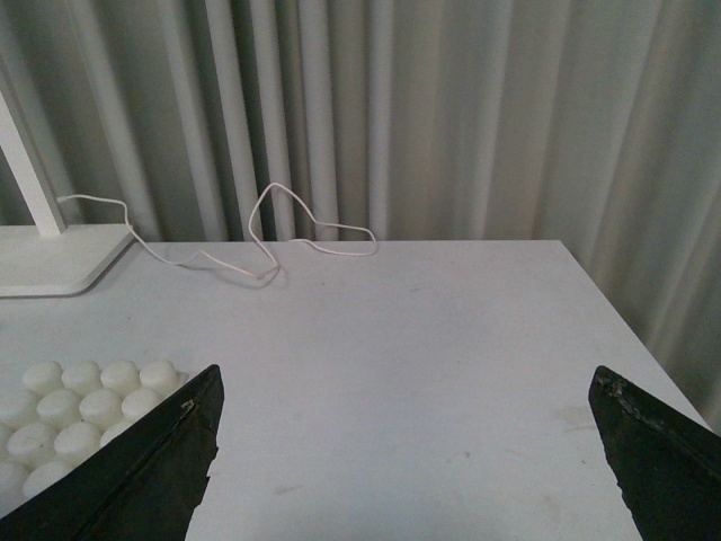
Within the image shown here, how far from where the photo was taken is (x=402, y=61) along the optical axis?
0.53m

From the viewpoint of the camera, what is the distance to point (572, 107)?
0.56 meters

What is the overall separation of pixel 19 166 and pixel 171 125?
0.18m

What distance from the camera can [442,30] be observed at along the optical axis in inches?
20.27

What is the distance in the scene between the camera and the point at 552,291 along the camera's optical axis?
0.49m

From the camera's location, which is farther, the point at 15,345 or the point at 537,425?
the point at 15,345

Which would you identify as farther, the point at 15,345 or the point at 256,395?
the point at 15,345

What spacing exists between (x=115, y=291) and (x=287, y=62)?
0.33 metres

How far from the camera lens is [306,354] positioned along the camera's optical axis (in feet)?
1.32

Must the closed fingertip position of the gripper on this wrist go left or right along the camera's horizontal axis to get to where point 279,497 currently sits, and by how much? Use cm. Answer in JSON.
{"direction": "left", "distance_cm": 6.0}

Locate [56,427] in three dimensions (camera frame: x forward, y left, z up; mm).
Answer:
(307, 210, -105)

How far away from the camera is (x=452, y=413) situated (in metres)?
0.34

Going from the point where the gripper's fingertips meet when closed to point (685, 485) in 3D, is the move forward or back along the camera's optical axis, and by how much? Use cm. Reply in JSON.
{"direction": "back", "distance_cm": 2.6}

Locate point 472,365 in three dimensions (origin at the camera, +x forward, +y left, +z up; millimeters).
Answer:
(390, -97, -78)

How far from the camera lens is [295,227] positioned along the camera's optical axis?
61.4 centimetres

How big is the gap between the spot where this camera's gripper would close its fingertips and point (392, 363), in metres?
0.30

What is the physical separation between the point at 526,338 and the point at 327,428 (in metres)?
0.21

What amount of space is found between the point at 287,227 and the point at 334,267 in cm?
10.7

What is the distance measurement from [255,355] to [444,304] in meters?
0.20

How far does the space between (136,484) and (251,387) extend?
313 mm

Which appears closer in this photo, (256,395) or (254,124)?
(256,395)

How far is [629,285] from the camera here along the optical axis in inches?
26.94

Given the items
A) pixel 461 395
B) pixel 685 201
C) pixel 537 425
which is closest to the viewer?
pixel 537 425

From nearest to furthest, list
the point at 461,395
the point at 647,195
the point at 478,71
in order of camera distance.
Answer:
the point at 461,395
the point at 478,71
the point at 647,195

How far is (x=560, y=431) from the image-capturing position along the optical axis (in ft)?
1.08

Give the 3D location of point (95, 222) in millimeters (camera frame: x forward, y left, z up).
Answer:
(633, 378, 76)

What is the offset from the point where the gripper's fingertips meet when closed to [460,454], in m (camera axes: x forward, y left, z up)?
(0.211, -0.061, -0.102)
